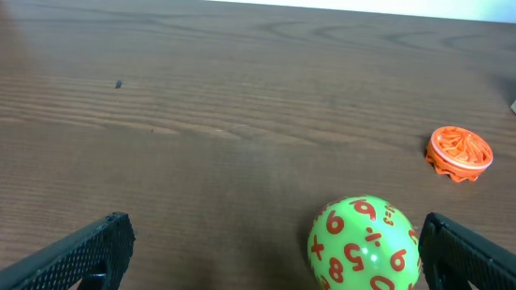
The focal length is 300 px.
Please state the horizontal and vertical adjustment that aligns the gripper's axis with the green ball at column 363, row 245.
48 millimetres to the right / 54 millimetres down

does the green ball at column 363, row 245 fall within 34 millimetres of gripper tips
No

